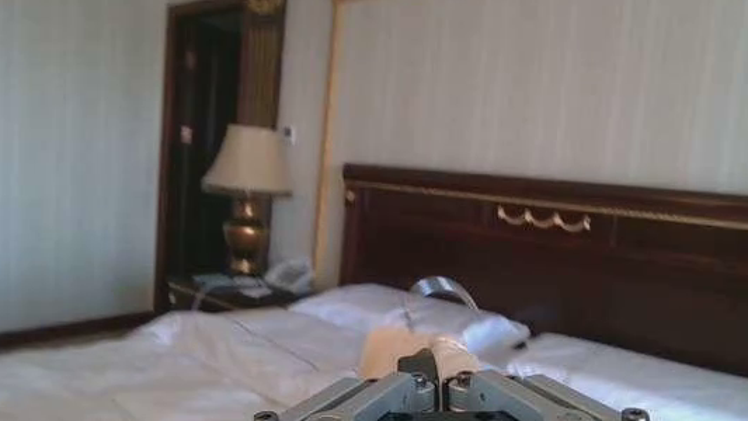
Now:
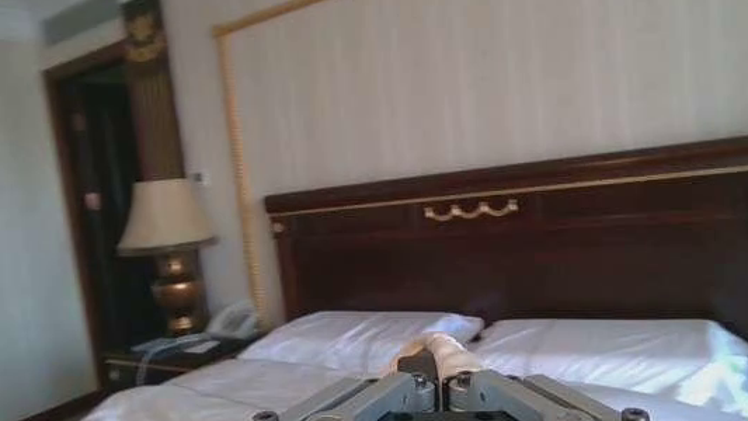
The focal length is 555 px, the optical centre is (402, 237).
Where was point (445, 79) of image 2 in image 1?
[547, 84]
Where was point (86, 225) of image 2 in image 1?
[175, 155]
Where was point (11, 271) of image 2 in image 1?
[103, 183]
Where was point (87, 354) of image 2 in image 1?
[152, 274]
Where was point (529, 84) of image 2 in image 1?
[632, 106]
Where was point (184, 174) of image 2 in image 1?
[275, 126]
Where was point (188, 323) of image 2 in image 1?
[248, 267]
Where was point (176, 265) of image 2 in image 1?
[248, 210]
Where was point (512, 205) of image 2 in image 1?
[587, 223]
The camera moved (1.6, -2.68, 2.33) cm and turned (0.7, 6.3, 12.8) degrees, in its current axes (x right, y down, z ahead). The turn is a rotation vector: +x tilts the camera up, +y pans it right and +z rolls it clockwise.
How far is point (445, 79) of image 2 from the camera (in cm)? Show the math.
In image 1: (547, 84)
Lens distortion: small
With the camera's turn undone = (547, 84) rotated by (-0.7, -6.3, -12.8) degrees = (448, 73)
Disparity in y = 73 − 79 = -6 px, too small to triangulate
Estimated depth ≈ 204.0 cm
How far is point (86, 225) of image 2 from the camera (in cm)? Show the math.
In image 1: (175, 155)
Lens distortion: small
With the camera's turn undone = (175, 155) rotated by (-0.7, -6.3, -12.8) degrees = (88, 220)
Disparity in y = 220 − 225 = -5 px, too small to triangulate
Estimated depth ≈ 342.9 cm
